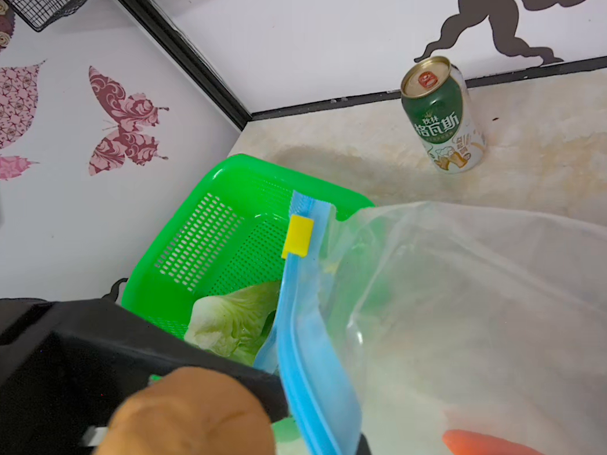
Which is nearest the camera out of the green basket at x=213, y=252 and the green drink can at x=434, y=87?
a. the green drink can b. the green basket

a. the green drink can

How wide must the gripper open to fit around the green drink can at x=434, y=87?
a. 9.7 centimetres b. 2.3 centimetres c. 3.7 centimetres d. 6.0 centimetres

d. 6.0 centimetres

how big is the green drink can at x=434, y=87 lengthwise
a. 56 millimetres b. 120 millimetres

b. 120 millimetres

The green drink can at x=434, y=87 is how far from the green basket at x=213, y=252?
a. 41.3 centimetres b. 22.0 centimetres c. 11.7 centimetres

a. 41.3 centimetres

